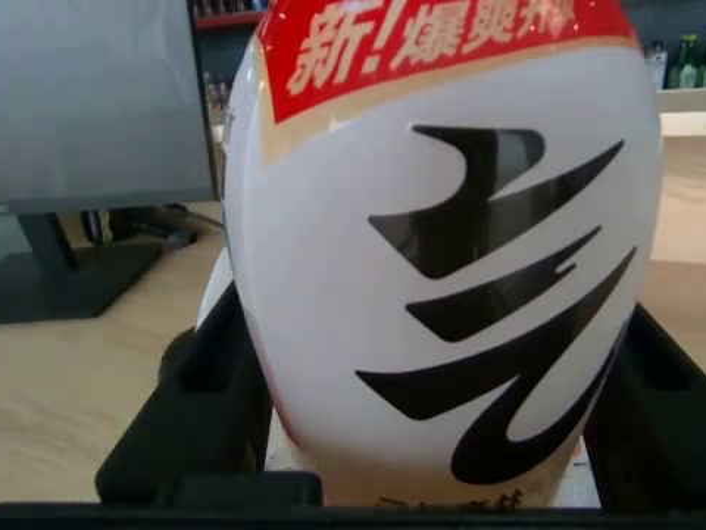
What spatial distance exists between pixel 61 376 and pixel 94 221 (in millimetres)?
325

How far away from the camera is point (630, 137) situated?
0.200 ft

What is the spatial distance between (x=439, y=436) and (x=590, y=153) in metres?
0.046

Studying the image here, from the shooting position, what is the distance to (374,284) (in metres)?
0.063

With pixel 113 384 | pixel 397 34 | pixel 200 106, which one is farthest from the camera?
pixel 200 106

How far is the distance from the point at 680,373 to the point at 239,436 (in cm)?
7.4

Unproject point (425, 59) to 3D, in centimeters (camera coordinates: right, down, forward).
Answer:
(0.9, -2.4, 5.6)

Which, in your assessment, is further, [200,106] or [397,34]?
[200,106]

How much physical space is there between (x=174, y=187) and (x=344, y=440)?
51.3 centimetres

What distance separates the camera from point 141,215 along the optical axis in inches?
28.55

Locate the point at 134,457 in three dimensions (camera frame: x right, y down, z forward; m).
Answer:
(-0.030, 0.027, 0.069)

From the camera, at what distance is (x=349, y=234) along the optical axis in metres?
0.061

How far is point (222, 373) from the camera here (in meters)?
0.087

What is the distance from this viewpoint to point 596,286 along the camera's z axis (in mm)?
66

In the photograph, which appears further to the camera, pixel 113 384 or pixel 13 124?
pixel 13 124

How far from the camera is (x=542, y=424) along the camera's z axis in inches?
2.95

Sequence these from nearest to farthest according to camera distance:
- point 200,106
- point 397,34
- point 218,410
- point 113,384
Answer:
point 397,34 < point 218,410 < point 113,384 < point 200,106

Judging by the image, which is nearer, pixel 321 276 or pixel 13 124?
pixel 321 276

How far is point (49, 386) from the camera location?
1.453ft

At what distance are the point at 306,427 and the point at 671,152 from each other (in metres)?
0.514

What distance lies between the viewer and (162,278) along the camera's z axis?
0.615 meters

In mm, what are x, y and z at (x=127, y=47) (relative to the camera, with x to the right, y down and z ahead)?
(-235, -227, 515)

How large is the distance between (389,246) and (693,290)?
51.2 centimetres
